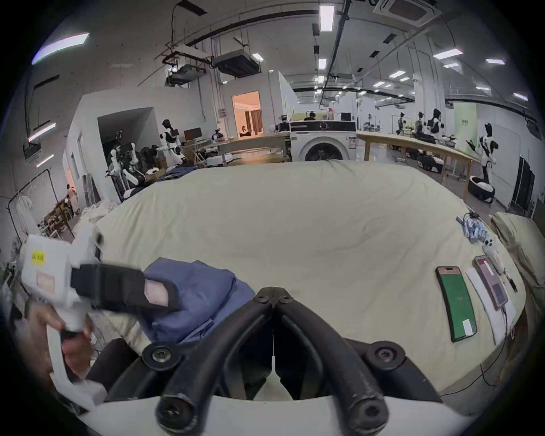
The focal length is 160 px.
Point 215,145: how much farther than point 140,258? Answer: 47.6 inches
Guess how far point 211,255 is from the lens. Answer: 13.1 inches
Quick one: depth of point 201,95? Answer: 180.2 inches
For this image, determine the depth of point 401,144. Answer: 40.7 inches
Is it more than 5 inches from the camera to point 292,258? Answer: Yes
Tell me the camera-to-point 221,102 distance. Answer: 202.2 inches
